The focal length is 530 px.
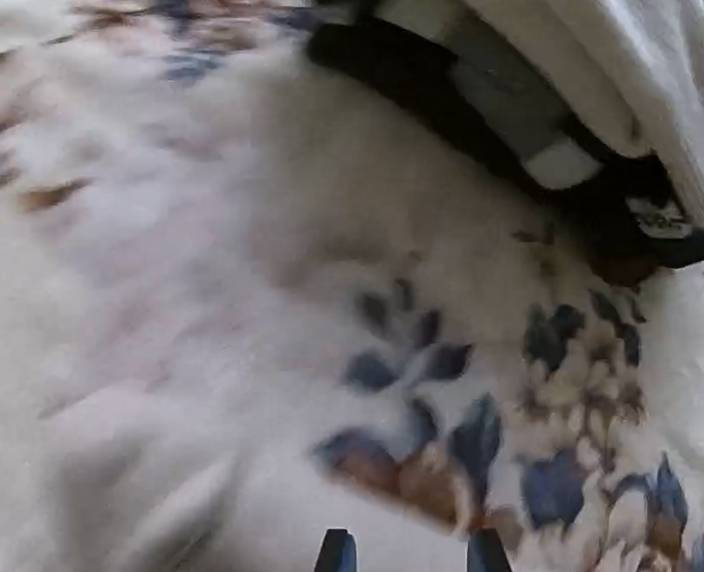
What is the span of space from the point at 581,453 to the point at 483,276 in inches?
4.40

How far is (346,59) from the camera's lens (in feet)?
0.95

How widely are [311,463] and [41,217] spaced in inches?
6.35

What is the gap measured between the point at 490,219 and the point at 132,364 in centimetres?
20.5

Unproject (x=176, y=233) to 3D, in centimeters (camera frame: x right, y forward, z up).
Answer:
(-7.8, 22.8, 2.6)

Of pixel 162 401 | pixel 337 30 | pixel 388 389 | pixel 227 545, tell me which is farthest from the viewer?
pixel 337 30

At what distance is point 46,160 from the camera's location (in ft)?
0.71

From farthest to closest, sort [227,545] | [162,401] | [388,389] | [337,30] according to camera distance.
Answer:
1. [337,30]
2. [388,389]
3. [162,401]
4. [227,545]

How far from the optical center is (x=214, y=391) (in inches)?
7.97

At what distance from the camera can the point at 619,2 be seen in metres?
0.20

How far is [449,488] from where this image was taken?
222 millimetres

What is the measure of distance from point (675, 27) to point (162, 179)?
26.0cm

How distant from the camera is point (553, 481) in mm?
246

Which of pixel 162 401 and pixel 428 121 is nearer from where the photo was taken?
pixel 162 401

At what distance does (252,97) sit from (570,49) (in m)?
0.16

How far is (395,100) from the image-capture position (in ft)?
0.99

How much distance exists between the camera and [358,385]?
0.757 feet

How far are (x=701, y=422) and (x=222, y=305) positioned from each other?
0.33 metres

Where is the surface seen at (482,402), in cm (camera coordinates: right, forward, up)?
(6.4, 25.0, -5.6)

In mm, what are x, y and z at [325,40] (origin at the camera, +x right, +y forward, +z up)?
(-18, 283, 143)

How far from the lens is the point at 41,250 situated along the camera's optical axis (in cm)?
20.2

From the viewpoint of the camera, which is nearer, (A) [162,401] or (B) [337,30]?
(A) [162,401]
